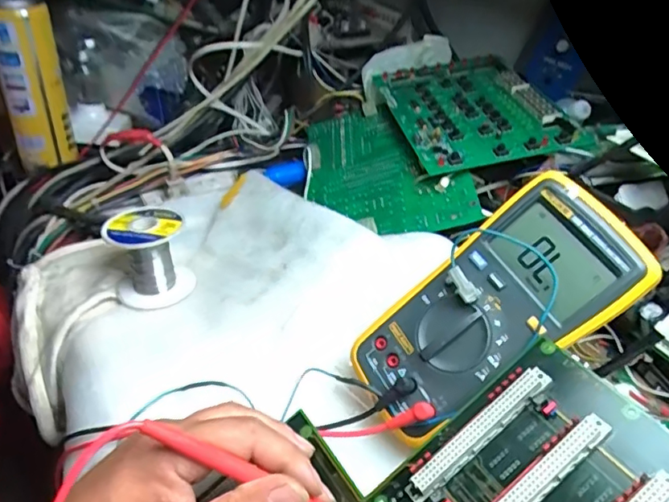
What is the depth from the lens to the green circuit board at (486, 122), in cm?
56.7
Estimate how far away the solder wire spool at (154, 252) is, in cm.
46.7
